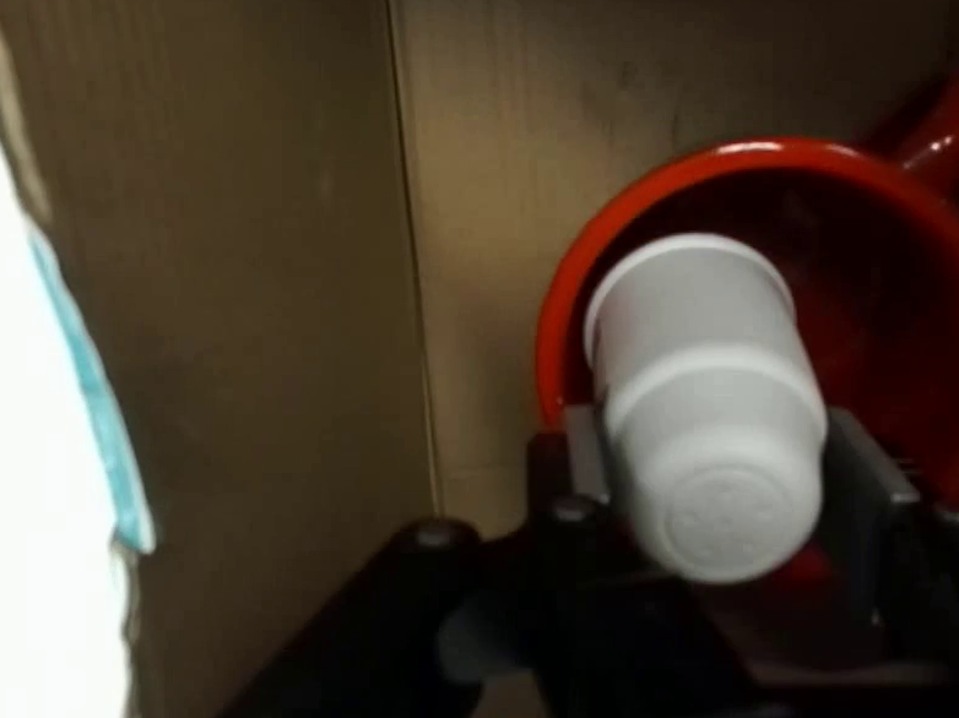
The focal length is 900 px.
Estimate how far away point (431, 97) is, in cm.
24.6
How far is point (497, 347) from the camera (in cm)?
26.2
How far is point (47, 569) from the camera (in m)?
0.327
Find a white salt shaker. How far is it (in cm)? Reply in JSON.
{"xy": [715, 402], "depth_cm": 14.1}
